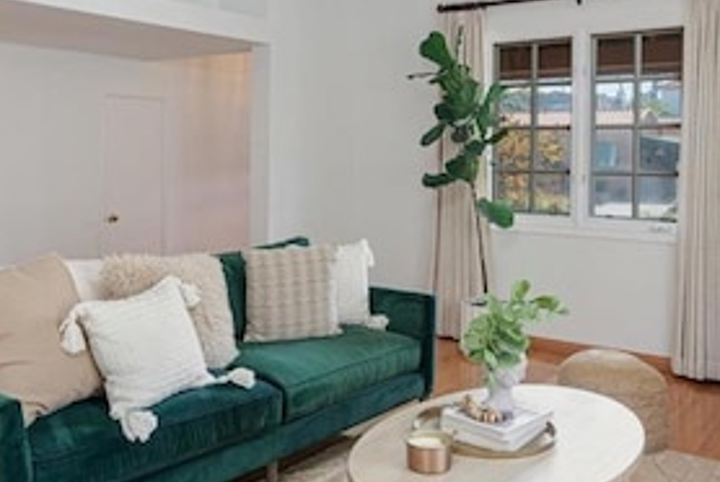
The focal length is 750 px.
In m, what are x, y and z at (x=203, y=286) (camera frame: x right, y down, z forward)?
(-0.67, 0.18, 3.21)

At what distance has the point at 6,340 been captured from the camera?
254cm

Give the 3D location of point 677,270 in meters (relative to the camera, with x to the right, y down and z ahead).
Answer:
(1.99, 0.17, 4.81)

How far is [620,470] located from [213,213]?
5.26 meters

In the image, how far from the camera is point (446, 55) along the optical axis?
5.09 meters

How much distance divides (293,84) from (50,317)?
307cm

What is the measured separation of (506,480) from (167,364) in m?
1.26

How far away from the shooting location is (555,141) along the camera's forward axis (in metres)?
5.31

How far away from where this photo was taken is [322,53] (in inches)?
220

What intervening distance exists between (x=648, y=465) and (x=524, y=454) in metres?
1.45

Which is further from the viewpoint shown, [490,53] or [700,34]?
[490,53]

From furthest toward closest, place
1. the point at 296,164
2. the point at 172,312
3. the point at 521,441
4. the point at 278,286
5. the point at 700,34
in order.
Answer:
the point at 296,164 > the point at 700,34 > the point at 278,286 > the point at 172,312 > the point at 521,441

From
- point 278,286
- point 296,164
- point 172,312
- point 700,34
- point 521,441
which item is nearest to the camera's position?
point 521,441

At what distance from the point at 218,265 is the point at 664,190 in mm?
3097

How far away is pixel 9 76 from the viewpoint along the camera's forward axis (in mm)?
5206

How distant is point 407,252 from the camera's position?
19.5 feet

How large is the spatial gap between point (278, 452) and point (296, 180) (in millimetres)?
2673

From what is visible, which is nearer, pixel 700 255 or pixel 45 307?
pixel 45 307

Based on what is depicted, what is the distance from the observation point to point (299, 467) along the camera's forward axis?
11.3ft

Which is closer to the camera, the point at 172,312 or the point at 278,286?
the point at 172,312

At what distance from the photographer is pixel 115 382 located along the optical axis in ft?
8.65

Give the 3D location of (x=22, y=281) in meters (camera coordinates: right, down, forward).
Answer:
(-1.21, 0.14, 2.70)

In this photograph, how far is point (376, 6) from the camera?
5834 millimetres
